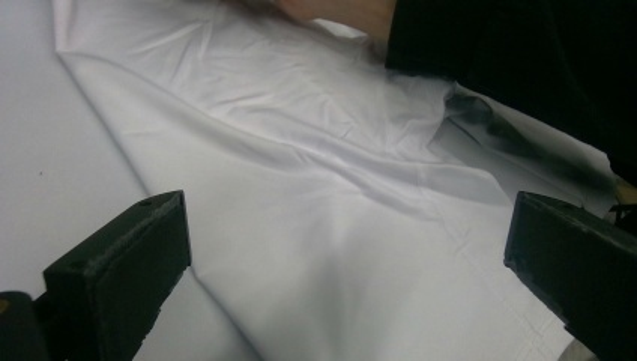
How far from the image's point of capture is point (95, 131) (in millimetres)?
168

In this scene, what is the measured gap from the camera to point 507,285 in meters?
0.186

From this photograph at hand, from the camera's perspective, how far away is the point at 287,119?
0.683 feet

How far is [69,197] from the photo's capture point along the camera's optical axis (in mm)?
146

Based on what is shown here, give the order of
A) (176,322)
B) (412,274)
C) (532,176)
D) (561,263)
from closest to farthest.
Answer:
(561,263) → (176,322) → (412,274) → (532,176)

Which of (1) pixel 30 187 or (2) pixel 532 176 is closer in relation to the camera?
(1) pixel 30 187

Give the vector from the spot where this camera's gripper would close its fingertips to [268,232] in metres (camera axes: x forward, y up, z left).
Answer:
(0.049, -0.018, 0.035)

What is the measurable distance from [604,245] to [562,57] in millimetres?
178

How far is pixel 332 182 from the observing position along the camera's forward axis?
0.190m

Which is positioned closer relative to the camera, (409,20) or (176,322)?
(176,322)

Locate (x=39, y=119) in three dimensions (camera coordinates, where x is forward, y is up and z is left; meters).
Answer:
(0.163, 0.031, 0.140)

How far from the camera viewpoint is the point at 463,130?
0.258 metres

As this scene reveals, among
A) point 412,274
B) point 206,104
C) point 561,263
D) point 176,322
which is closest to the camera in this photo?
point 561,263

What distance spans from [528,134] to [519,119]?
0.57 inches

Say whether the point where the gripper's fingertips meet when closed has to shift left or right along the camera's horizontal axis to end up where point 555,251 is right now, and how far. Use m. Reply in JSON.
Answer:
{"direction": "right", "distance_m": 0.045}

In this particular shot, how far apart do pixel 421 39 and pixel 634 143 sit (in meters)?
0.149

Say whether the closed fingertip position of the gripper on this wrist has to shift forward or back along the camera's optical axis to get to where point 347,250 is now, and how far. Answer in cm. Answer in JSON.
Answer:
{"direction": "forward", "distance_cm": 5.6}

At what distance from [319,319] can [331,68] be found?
0.179 meters

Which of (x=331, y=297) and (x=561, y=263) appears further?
(x=331, y=297)

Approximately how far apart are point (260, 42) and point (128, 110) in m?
0.111

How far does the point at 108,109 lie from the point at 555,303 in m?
0.209

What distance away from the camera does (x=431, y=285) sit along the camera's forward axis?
17.2 cm

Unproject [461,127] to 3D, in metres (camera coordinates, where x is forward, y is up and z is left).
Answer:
(0.258, 0.043, -0.114)

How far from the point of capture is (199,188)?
166 mm

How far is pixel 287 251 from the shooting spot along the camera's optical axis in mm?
160

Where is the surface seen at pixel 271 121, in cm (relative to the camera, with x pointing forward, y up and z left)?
(20.4, 3.7, 3.0)

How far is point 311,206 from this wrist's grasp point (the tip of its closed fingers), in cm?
6.6
